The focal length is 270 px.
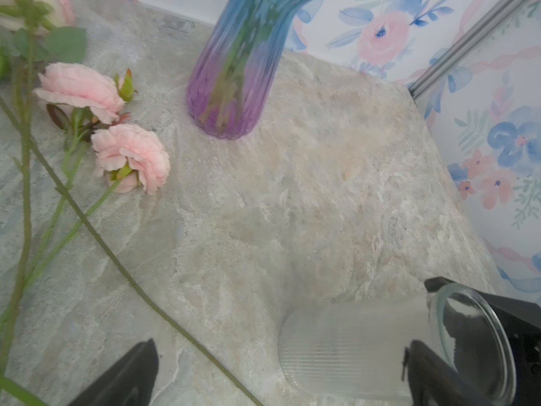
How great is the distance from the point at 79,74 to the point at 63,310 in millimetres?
212

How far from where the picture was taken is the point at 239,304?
0.309 metres

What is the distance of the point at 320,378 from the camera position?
258 mm

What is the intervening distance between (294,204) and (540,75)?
653 millimetres

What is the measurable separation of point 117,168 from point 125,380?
238 mm

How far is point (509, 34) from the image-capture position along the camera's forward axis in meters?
0.620

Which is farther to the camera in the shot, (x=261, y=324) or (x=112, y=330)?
(x=261, y=324)

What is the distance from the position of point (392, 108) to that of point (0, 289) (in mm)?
761

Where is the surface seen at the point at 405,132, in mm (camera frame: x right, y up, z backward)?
(340, 164, -655)

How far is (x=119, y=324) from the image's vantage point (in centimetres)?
25.3

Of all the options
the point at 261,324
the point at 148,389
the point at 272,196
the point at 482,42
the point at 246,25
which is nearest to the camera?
the point at 148,389

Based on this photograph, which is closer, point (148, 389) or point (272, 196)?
point (148, 389)

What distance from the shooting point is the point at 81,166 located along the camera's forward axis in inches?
11.62

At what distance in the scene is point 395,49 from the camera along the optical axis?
66.9cm

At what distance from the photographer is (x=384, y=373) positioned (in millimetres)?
197

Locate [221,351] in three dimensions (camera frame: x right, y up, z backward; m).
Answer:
(-0.051, -0.145, -0.281)

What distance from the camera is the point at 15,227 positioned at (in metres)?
0.249

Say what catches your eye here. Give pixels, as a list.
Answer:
- clear ribbed glass (350, 350)
